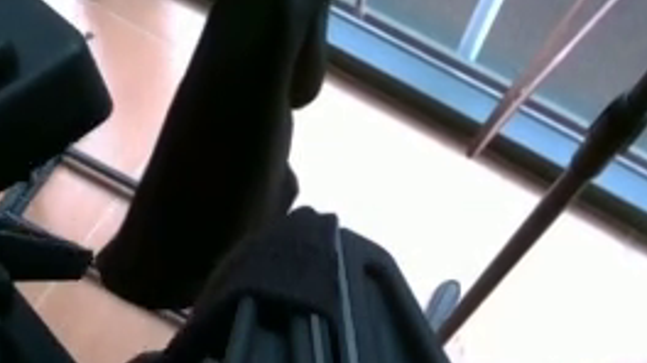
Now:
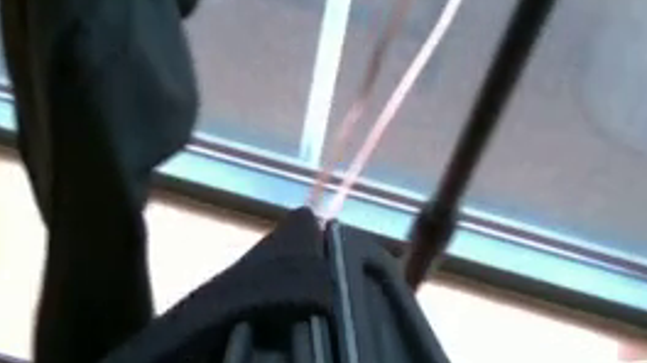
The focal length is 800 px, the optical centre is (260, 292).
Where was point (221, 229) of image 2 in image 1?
[372, 112]
